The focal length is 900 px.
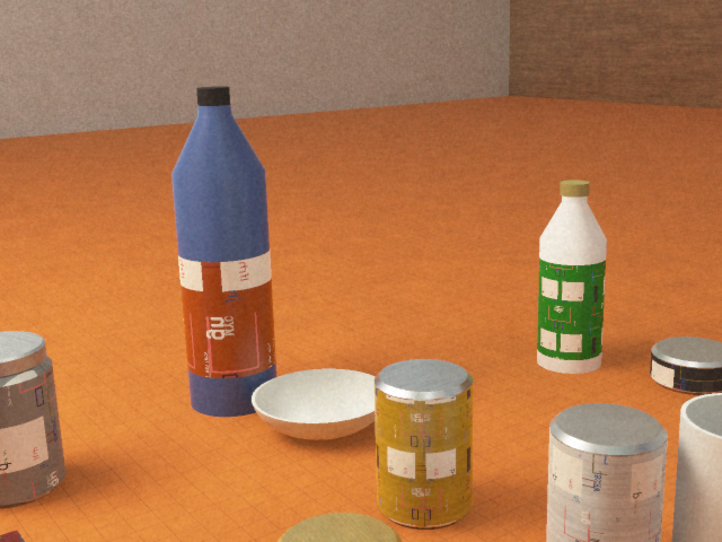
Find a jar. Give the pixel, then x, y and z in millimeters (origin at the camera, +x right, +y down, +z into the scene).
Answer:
(2,419), at (-275, 114, 696)

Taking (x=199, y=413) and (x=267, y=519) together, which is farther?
(x=199, y=413)

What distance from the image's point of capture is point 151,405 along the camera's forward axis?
0.909 m

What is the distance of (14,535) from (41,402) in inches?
4.50

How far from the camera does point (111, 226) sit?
1.770 meters

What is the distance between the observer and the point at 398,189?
2092 millimetres

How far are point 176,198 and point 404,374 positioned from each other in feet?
0.990

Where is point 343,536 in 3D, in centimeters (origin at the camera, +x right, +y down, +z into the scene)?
(-1.2, 17.6, 59.8)

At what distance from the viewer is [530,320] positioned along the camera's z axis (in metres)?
1.136

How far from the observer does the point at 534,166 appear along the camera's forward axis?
7.780ft

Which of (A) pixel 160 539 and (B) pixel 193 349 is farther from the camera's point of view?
(B) pixel 193 349

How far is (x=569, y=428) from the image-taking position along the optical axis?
1.884ft

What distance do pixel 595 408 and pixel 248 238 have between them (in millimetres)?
375

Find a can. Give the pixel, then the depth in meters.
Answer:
[424, 443], 0.646 meters

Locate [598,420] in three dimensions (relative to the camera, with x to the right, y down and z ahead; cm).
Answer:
(15.5, 9.7, 58.4)

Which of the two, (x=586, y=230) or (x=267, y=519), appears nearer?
(x=267, y=519)

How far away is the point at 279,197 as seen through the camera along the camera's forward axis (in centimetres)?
203.3

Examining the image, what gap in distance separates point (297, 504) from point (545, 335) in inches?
14.69

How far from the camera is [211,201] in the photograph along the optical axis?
0.822 m
